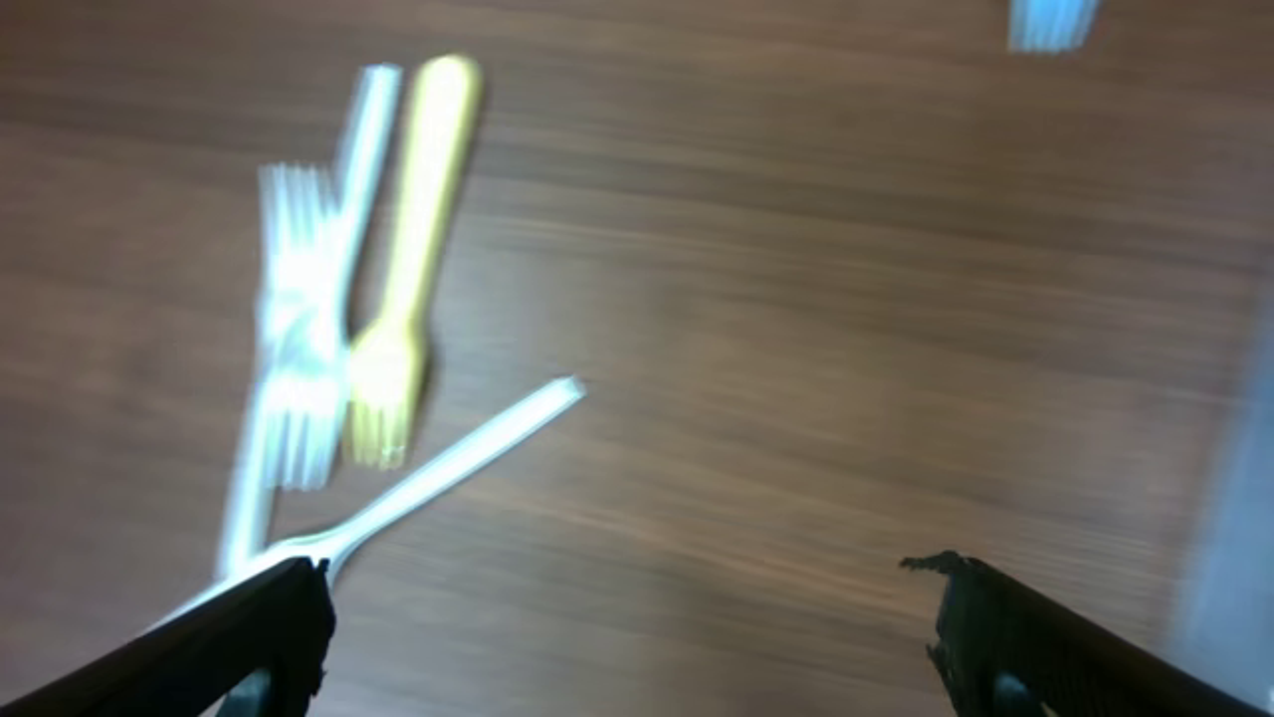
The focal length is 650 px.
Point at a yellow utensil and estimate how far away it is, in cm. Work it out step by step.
Location: (391, 347)
Edges: (363, 463), (458, 56)
Size in the image = √((458 − 363)² + (463 − 56)²) = 418 px
True size ≈ 16.3 cm
Depth = focal length × true size / size in the image = 650 × 16.3 / 418 = 25.3 cm
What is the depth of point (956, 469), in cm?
22.7
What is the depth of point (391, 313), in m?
0.250
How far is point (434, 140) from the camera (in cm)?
25.2
